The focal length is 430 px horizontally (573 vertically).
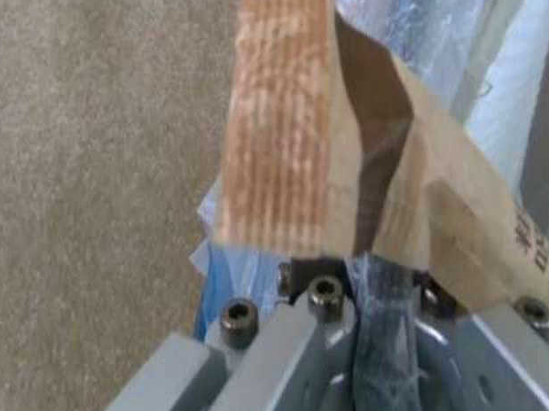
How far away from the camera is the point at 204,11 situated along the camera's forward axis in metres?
0.459

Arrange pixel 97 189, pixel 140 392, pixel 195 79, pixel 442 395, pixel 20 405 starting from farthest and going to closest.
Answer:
pixel 195 79, pixel 97 189, pixel 20 405, pixel 442 395, pixel 140 392

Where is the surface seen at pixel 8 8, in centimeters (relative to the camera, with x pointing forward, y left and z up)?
(44.1, 25.7, 14.4)

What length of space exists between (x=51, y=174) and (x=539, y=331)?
39.7 cm

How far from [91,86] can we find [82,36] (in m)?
0.045

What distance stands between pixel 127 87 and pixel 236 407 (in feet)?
1.291

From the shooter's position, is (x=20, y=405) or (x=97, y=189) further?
(x=97, y=189)

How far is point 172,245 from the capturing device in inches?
15.13

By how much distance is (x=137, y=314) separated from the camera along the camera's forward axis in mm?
366

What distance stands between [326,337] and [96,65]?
402 millimetres

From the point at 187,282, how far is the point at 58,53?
21.3 cm

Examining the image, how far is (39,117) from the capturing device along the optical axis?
16.15 inches

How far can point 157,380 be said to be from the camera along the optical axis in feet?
0.255

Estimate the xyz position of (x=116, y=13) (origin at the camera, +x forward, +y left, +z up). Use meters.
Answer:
(0.450, 0.158, 0.145)

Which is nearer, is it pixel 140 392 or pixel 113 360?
pixel 140 392

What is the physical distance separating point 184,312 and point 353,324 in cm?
29.1

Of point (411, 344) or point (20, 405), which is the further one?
point (20, 405)

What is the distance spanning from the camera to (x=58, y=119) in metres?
0.411

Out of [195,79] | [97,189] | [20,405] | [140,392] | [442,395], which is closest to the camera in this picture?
[140,392]

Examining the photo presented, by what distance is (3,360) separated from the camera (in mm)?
349

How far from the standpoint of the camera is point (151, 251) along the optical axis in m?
0.382

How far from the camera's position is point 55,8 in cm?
44.6

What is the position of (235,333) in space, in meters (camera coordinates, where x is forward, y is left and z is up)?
(0.094, 0.008, -0.020)
